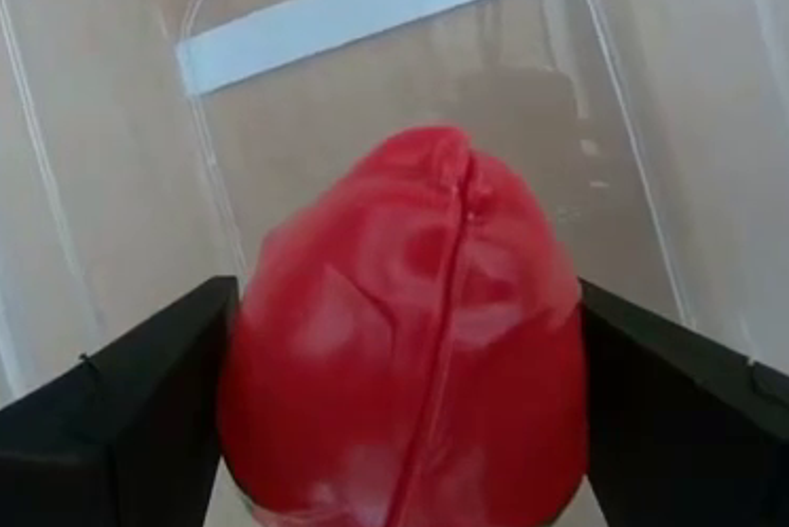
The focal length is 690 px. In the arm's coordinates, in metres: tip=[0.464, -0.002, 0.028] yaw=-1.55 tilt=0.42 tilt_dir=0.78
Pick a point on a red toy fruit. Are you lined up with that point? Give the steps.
Red toy fruit: pixel (407, 331)
Spot straight below the gripper: (388, 301)
Error right in the picture ≈ 0.010 m
Error up in the picture ≈ 0.006 m, after correcting for the viewing angle (in raw pixels, the point is below the landing spot)
Picture right, in the arm's axes = (cos(yaw), sin(yaw)) = (cos(-1.55), sin(-1.55)) = (0.021, -1.000)
Picture up, in the arm's axes = (-sin(yaw), cos(yaw)) = (1.000, 0.021)
Move = error right × picture right + error up × picture up = 0.010 × (0.021, -1.000) + 0.006 × (1.000, 0.021) = (0.006, -0.010) m
Target = tip + move = (0.464, -0.002) + (0.006, -0.010) = (0.470, -0.012) m
Length of the move = √(0.006² + (-0.010)²) = 0.012 m
Lined up (within 0.02 m)? 0.012 < 0.02, so yes
